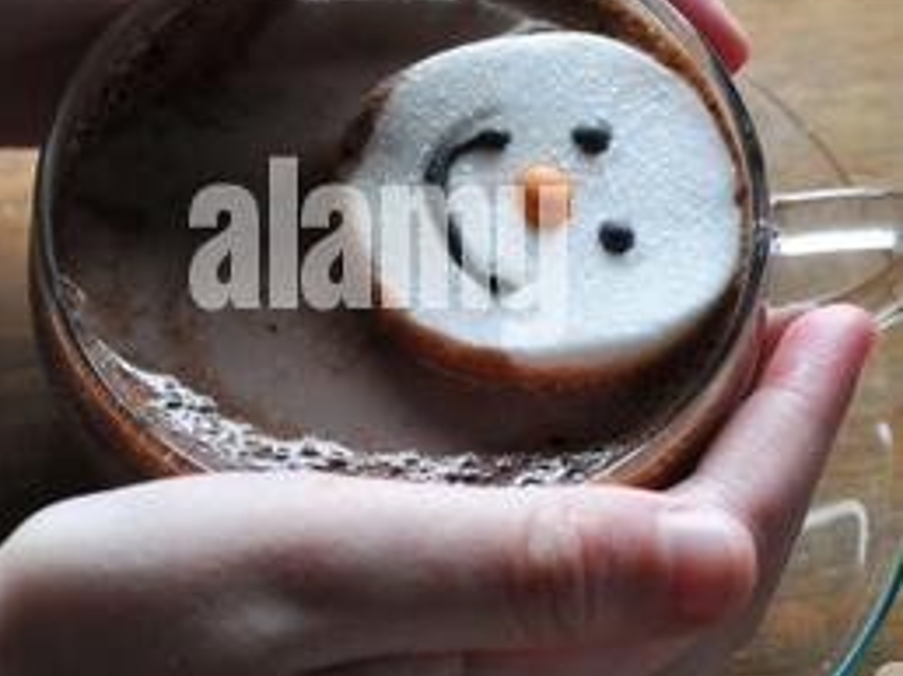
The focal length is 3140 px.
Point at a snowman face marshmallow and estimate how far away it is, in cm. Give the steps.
Position in the image: (544, 204)
Edges: (348, 190), (740, 218)
Size in pixels = √((740 - 348)² + (218 - 190)²) = 393 px
True size ≈ 5.0 cm
Depth = focal length · true size / size in pixels = 3140 · 5.0 / 393 = 39.9 cm
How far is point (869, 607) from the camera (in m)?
0.423
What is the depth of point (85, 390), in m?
0.394
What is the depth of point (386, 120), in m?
0.408
